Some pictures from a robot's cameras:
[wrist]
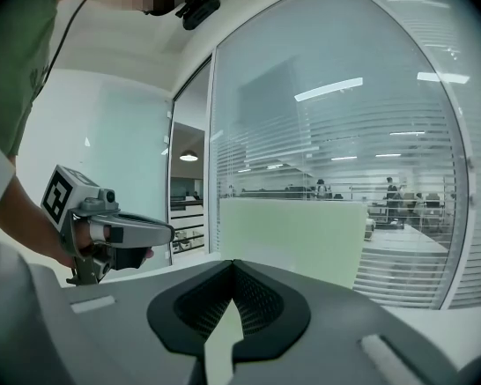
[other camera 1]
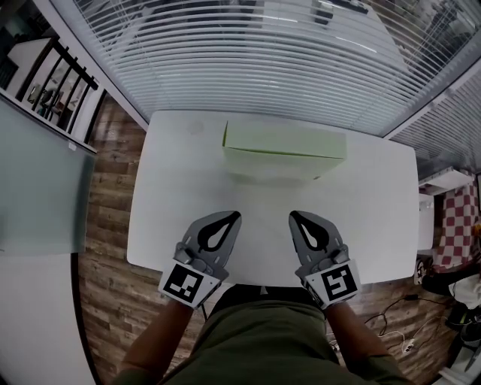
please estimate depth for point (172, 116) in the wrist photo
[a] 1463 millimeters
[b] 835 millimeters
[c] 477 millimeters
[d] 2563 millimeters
[a] 1463 millimeters
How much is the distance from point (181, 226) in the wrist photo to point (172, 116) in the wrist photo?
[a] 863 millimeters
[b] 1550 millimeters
[b] 1550 millimeters
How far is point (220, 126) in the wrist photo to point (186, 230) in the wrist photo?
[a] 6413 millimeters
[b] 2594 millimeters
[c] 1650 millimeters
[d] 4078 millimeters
[c] 1650 millimeters
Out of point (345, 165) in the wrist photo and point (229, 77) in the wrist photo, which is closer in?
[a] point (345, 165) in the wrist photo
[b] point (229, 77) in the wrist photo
[a] point (345, 165) in the wrist photo
